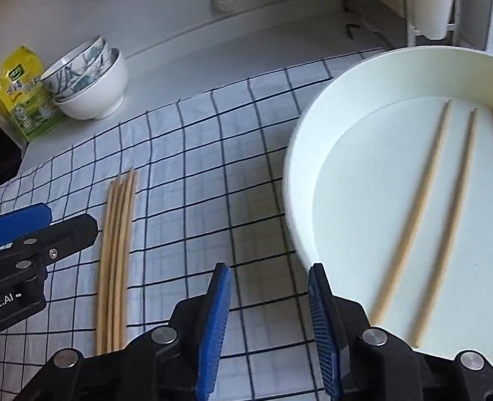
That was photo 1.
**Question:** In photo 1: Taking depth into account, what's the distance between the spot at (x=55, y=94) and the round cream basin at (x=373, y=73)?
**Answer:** approx. 17.4 in

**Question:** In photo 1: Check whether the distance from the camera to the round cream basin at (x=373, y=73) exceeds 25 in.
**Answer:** no

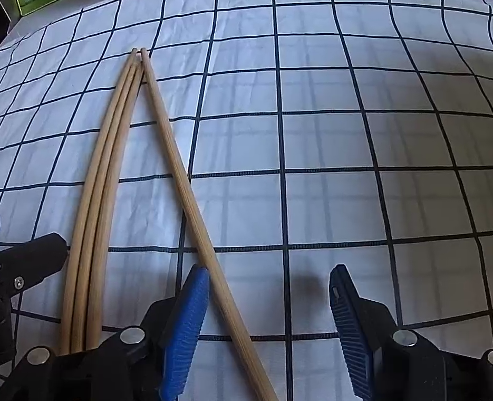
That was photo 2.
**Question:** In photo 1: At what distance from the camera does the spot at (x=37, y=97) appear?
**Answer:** approx. 20.0 in

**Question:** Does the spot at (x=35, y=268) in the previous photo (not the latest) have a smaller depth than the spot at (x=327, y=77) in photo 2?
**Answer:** yes

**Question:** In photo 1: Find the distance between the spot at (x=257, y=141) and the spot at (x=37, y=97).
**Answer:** approx. 18.3 in

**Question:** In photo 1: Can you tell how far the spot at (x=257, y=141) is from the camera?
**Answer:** approx. 14.0 in

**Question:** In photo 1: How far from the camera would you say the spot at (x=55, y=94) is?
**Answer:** approx. 16.5 in

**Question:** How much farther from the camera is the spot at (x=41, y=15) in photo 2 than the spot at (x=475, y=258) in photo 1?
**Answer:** 5.5 in

